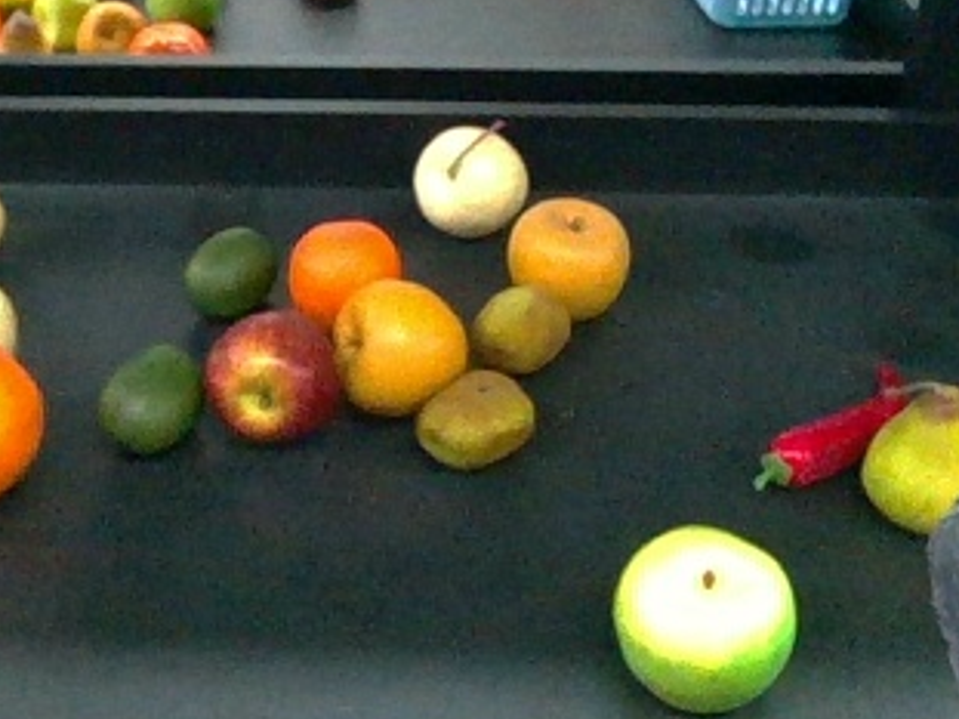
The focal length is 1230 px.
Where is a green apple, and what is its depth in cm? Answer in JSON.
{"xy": [704, 606], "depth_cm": 56.4}
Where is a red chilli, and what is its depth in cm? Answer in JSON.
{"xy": [812, 452], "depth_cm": 71.1}
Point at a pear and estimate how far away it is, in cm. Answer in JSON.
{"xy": [935, 455], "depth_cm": 65.6}
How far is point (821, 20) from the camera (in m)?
1.382
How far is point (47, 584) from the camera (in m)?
0.660
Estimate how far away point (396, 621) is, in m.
0.636
